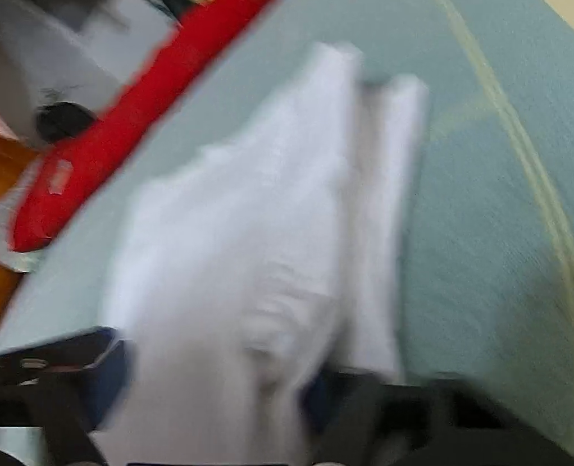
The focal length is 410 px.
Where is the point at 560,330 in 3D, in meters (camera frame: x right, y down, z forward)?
(0.074, 0.024, 0.092)

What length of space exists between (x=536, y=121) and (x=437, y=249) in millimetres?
65

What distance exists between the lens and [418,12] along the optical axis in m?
0.25

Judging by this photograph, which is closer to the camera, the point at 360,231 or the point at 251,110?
the point at 360,231

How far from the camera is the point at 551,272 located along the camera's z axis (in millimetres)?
103

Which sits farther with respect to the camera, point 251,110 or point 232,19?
point 232,19

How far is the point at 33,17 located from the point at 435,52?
286.9 centimetres

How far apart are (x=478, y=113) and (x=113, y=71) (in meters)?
2.77

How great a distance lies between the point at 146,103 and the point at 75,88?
5.727 feet

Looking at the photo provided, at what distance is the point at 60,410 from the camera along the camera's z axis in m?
0.07

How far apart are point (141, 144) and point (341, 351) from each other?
0.85 m

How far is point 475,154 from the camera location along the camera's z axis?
150mm

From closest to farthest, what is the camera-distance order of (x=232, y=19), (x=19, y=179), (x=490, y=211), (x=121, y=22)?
(x=490, y=211) < (x=232, y=19) < (x=19, y=179) < (x=121, y=22)

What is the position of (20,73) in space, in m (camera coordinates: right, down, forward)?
(-1.443, -0.933, 1.893)

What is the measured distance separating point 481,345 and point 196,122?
1.645 feet

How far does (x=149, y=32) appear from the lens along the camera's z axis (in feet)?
7.41

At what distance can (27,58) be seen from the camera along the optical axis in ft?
6.46

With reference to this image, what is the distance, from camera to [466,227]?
0.13 m

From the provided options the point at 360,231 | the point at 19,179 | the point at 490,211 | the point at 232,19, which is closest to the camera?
the point at 490,211

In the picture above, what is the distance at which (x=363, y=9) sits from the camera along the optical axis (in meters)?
0.33

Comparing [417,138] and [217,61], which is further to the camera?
[217,61]

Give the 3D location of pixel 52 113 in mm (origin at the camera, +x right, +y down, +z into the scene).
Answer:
(-1155, -627, 1828)

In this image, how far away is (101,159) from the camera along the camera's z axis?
921 mm
